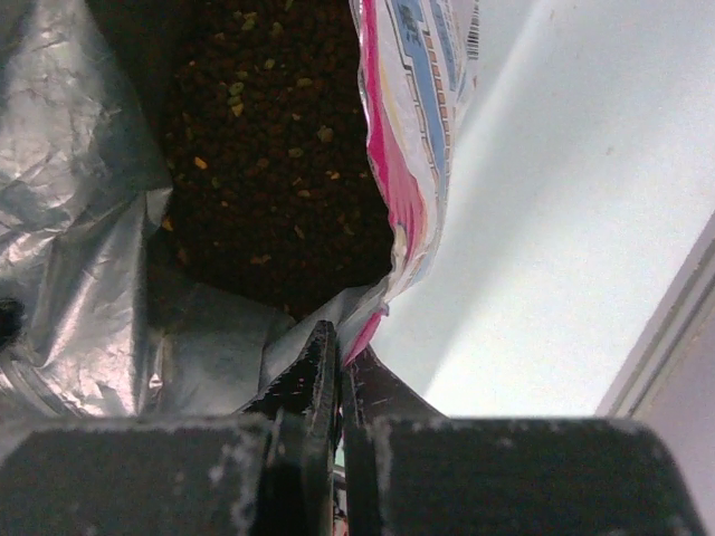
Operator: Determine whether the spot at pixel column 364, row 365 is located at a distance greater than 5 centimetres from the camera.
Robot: yes
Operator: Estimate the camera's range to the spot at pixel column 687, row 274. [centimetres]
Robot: approx. 43.8 centimetres
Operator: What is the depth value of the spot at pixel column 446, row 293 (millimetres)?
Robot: approx. 443 millimetres
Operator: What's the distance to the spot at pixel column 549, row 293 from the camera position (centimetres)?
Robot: approx. 44.1 centimetres
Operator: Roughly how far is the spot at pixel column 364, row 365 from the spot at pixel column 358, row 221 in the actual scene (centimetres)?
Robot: approx. 20.1 centimetres
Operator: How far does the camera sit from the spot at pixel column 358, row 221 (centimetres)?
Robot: approx. 29.7 centimetres
